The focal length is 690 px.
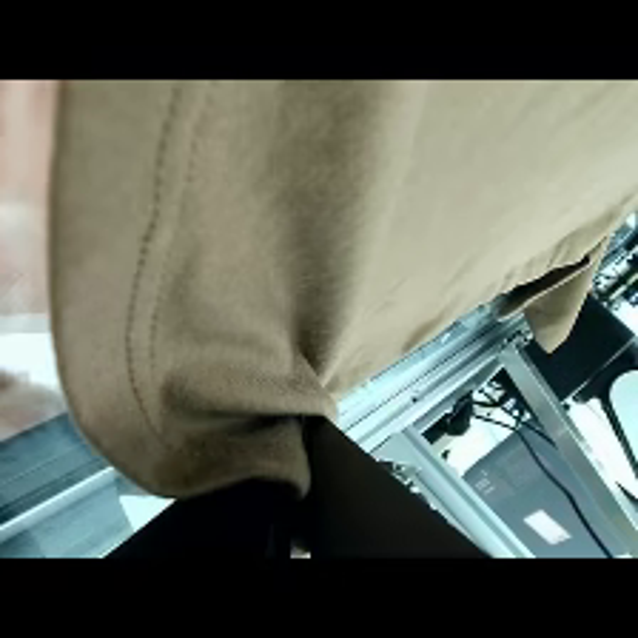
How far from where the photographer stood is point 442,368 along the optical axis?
51.8cm

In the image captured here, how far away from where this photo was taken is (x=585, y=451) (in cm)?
53.6

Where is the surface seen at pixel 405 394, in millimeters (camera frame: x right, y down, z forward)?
(77, 46, 488)

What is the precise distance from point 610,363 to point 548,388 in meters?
0.152

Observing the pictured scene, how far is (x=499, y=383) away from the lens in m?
0.743

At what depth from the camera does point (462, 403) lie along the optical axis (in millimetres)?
747

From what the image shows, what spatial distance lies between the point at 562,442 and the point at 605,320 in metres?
0.213

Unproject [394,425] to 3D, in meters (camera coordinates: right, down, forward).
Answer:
(0.070, 0.069, 0.495)

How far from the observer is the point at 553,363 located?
71.7 cm

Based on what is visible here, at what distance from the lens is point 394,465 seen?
19.47 inches

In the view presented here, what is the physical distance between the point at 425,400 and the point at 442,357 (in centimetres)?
3.8

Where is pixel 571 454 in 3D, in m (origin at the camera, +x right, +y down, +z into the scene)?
(0.217, 0.099, 0.541)

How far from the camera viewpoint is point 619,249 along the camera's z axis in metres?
0.822

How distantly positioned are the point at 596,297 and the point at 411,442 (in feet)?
1.123

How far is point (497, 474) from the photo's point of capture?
1729 mm

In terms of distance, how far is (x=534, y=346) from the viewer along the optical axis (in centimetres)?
72.2
